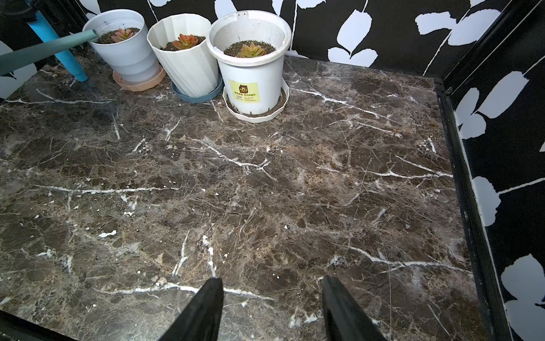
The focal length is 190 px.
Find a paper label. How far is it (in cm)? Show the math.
Pixel: (245, 90)
Edges: (231, 90), (258, 93)
Span in the image = sqrt((258 - 231)^2 + (93 - 90)^2) = 27 px
Physical span ≈ 6.1 cm
Depth = focal length * physical span / span in the image = 190 * 6.1 / 27 = 42.9 cm
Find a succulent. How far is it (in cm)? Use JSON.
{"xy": [250, 51], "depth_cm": 39.6}
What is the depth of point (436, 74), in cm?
55.2
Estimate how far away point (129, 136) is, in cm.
44.5
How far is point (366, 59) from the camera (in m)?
0.565
